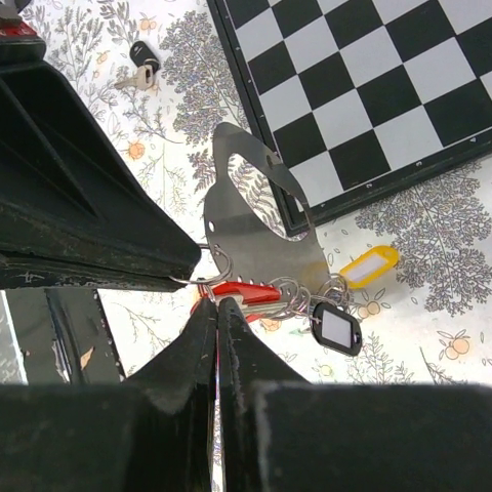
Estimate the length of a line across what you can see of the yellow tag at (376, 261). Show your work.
Actual span: about 4.0 cm
Endpoints: (347, 281), (394, 249)
Span in pixels = sqrt((394 - 347)^2 + (281 - 249)^2) = 57 px
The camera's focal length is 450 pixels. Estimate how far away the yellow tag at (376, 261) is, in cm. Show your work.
Depth = focal length * actual span / span in pixels = 450 * 4.0 / 57 = 31.6 cm
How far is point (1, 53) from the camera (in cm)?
12.1
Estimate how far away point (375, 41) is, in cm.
32.8
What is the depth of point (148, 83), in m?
0.453
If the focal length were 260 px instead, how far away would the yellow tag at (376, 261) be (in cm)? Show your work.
Depth = focal length * actual span / span in pixels = 260 * 4.0 / 57 = 18.2 cm
